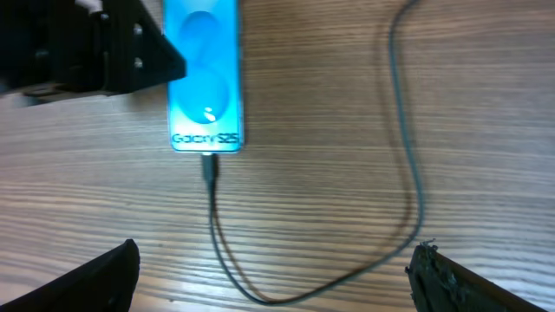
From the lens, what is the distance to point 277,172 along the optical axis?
0.252 m

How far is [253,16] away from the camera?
0.239 metres

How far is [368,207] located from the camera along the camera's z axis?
0.784ft

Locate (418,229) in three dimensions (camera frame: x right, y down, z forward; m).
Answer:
(0.119, 0.062, 0.233)

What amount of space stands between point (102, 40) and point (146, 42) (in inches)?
1.41

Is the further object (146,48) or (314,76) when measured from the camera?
(314,76)

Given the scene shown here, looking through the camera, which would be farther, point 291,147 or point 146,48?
point 291,147

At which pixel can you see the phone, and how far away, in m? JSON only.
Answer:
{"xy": [205, 79], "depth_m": 0.245}

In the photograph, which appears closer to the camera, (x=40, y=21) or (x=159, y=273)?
(x=40, y=21)

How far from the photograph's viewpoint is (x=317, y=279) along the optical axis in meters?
0.256

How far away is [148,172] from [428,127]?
256 millimetres

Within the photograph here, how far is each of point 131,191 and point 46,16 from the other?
18.3 cm

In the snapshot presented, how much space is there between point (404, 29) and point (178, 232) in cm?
27.2

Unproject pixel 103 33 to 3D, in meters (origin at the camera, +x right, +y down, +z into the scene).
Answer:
(-0.100, -0.071, 0.163)

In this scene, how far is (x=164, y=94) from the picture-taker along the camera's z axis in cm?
26.5

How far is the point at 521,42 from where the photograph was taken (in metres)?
0.202

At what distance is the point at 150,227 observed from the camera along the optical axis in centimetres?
28.7

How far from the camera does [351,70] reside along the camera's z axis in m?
0.228
